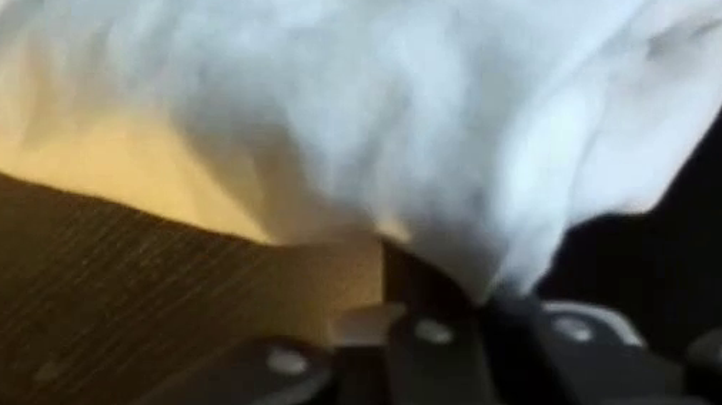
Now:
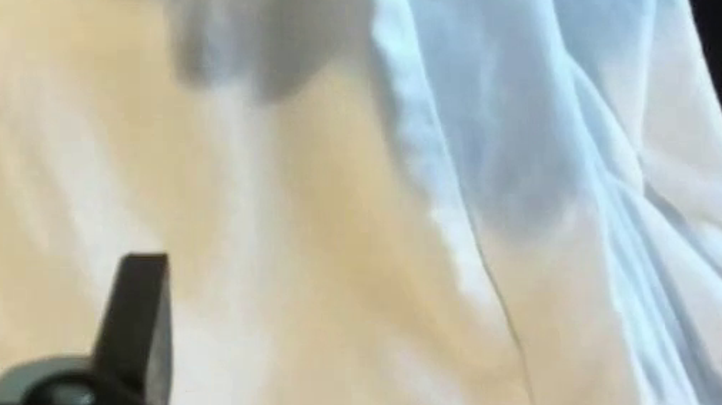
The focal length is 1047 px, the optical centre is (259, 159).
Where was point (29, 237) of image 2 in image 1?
out of view
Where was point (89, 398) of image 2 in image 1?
on the gripper
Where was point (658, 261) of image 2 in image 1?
out of view
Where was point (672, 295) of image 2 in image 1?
out of view
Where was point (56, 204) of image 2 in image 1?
out of view
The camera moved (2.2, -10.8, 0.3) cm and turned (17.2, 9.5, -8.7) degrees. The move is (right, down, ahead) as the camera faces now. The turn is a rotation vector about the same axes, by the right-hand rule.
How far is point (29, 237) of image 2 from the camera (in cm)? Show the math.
Same point in image 1: out of view, so can't triangulate
Depth ≈ 26.8 cm
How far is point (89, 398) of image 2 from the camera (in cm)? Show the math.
Same point in image 1: it moves with the camera, so can't triangulate
Depth ≈ 11.4 cm
